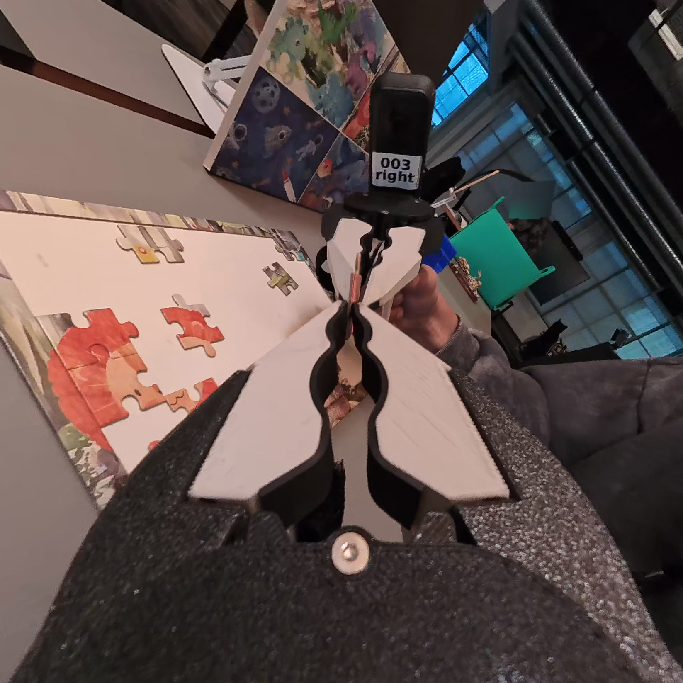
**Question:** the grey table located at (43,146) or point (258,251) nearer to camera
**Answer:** the grey table located at (43,146)

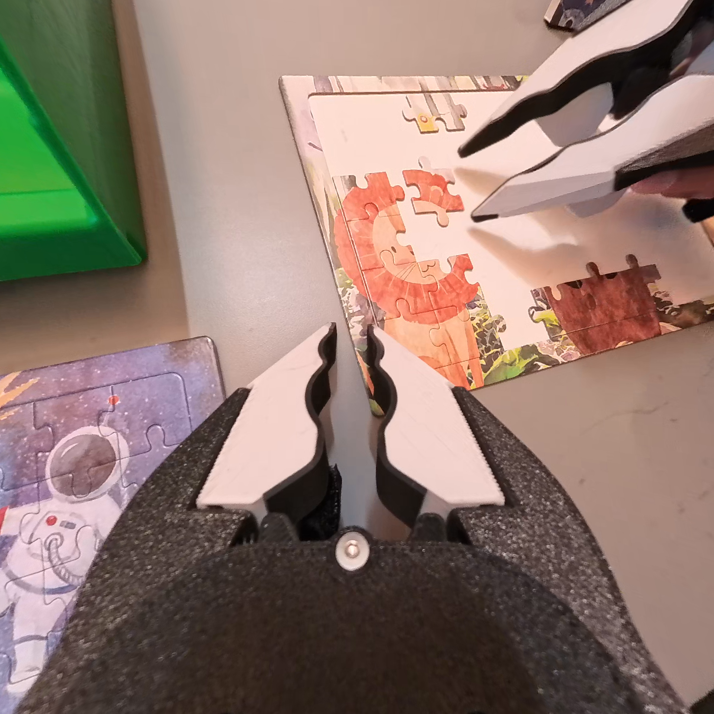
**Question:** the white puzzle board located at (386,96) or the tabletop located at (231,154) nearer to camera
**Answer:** the tabletop

